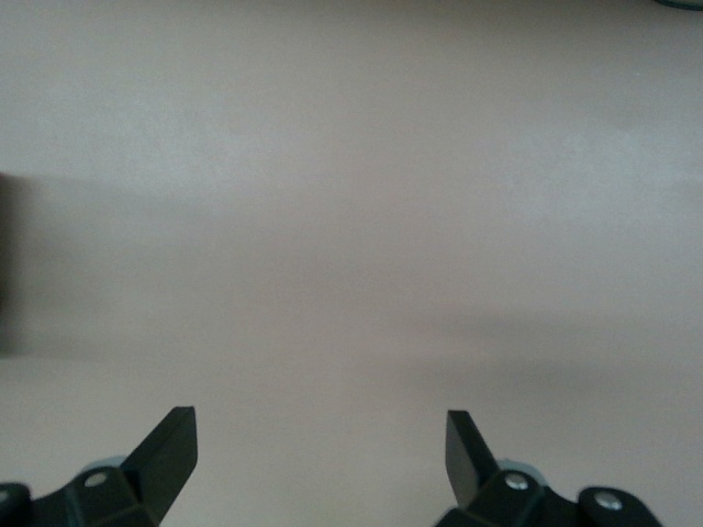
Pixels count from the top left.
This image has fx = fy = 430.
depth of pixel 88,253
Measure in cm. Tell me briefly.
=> Somewhere near 57.1 cm.
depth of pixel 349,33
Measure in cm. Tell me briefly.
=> Somewhere near 54.7 cm.
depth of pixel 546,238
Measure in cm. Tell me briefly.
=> Somewhere near 58.2 cm.
